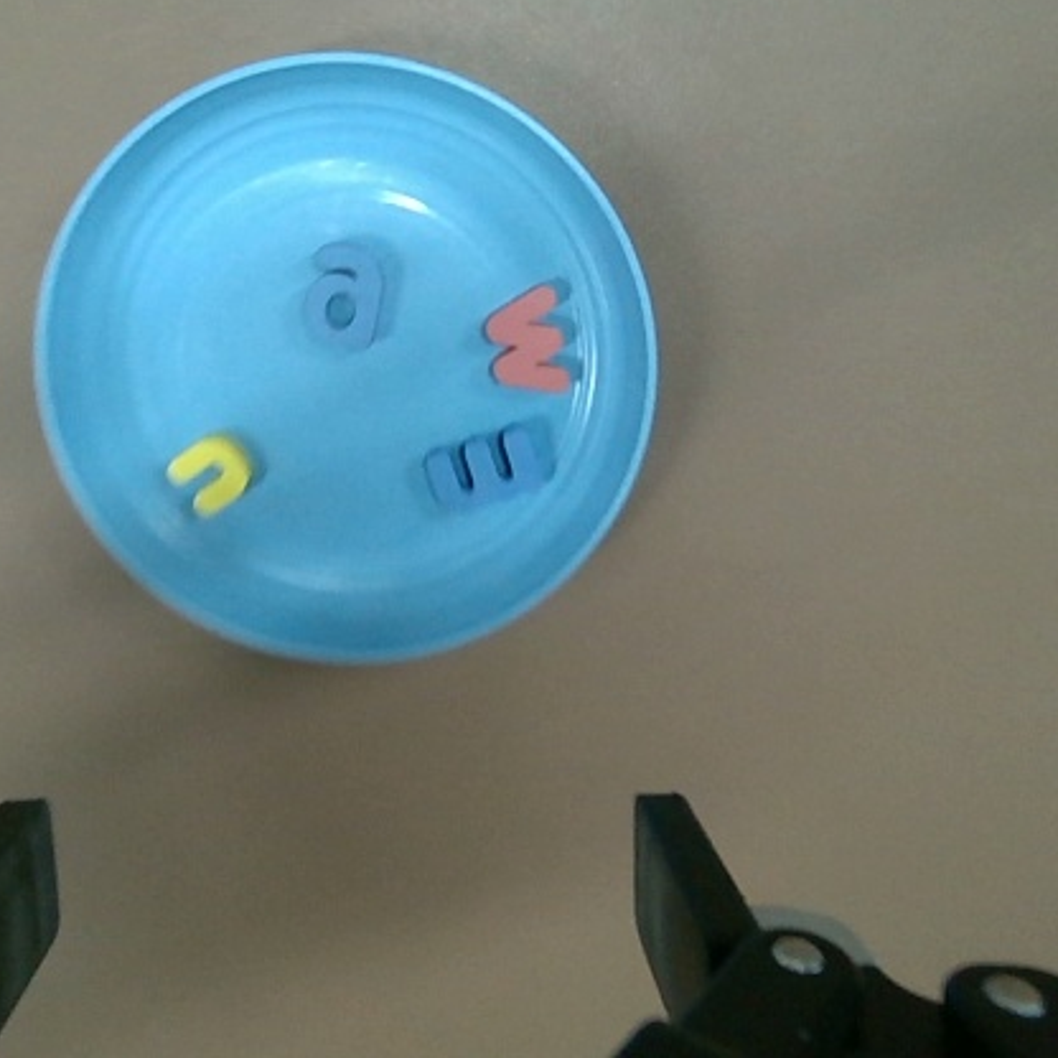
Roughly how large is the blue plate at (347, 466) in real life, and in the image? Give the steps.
Physical size: about 19.6 cm
Edges: (36, 358), (654, 358)
Size in the image = 654 - 36 = 618 px
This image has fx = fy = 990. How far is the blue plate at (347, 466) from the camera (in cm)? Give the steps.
Distance from the camera = focal length * physical size / size in the image = 990 * 19.6 / 618 = 31.4 cm
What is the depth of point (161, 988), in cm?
41.9
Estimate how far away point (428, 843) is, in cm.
39.3
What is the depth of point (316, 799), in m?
0.389
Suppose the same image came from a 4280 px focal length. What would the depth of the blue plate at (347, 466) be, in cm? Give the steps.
Distance from the camera = focal length * physical size / size in the image = 4280 * 19.6 / 618 = 135.7 cm
